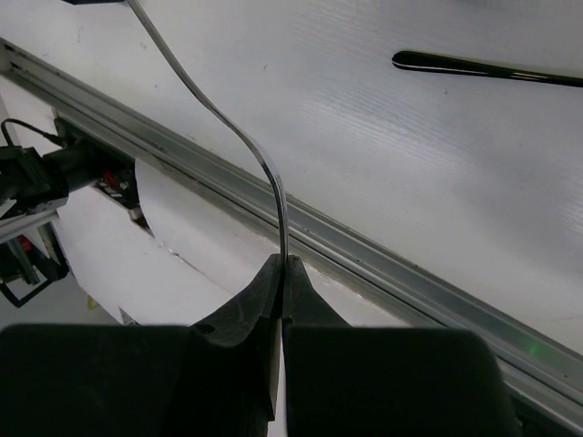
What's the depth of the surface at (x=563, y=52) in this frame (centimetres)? 18.0 centimetres
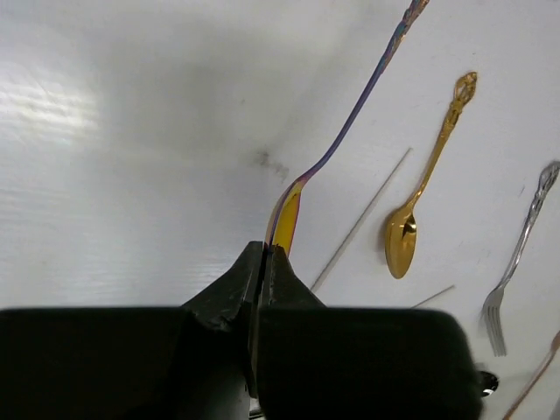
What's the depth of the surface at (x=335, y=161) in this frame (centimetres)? 22.8 centimetres
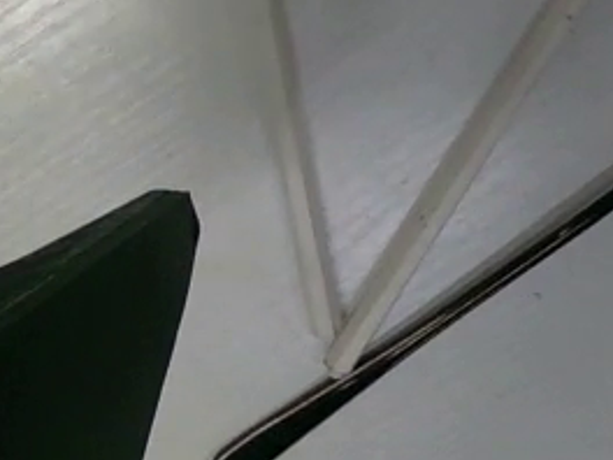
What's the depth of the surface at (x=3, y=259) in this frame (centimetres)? 23.1 centimetres
